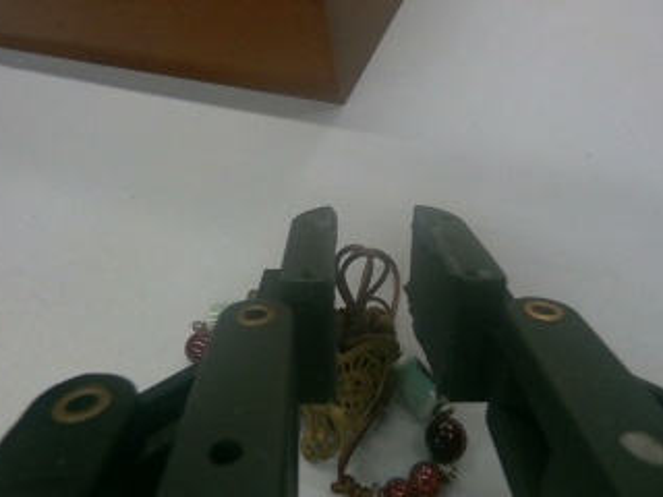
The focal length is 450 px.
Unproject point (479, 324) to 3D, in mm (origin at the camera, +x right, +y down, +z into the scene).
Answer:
(26, 13, 78)

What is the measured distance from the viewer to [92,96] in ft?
0.71

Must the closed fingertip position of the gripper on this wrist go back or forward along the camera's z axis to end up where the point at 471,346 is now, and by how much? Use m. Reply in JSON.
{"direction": "back", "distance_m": 0.033}

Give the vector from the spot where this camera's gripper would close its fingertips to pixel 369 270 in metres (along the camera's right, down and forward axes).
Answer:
(0.001, 0.000, 0.030)

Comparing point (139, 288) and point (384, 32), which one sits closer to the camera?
point (139, 288)

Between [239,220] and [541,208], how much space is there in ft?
0.34

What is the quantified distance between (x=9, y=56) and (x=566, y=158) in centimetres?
28.5

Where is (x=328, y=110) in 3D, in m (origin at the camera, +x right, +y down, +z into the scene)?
(-0.001, -0.056, 0.184)

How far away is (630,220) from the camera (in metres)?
0.14

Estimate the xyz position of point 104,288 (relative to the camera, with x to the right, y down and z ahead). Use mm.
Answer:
(-79, 14, 158)

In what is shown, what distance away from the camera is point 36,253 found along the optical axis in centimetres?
17.2

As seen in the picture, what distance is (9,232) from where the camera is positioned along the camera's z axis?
0.18 metres

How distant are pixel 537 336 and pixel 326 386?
3.6 centimetres

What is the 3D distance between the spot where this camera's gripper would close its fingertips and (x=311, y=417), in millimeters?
40

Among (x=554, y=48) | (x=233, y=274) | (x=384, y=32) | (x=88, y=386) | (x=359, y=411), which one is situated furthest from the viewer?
(x=384, y=32)

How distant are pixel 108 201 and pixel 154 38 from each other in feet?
0.24

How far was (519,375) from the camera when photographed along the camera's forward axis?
0.07 metres

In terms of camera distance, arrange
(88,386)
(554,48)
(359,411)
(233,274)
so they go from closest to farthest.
(88,386) < (359,411) < (233,274) < (554,48)

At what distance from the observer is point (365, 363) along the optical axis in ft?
0.37

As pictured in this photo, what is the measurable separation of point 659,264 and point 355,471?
0.10 metres

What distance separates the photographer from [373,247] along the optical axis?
0.15m

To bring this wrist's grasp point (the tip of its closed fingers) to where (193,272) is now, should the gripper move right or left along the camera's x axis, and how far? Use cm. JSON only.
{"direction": "left", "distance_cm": 5.8}

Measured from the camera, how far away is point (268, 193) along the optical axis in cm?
16.7

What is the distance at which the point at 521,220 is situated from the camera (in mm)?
143

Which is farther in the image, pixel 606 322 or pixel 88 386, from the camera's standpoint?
pixel 606 322

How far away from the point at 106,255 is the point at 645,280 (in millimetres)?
177

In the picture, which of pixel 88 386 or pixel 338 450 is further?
pixel 338 450
